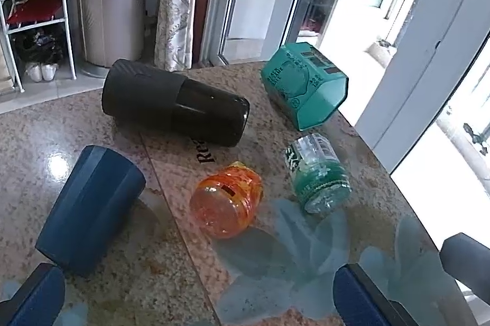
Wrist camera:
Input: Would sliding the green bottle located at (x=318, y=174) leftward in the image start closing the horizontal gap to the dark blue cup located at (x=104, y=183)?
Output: yes
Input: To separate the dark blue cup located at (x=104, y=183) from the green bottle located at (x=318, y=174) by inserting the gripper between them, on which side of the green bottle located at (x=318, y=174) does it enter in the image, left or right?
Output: left
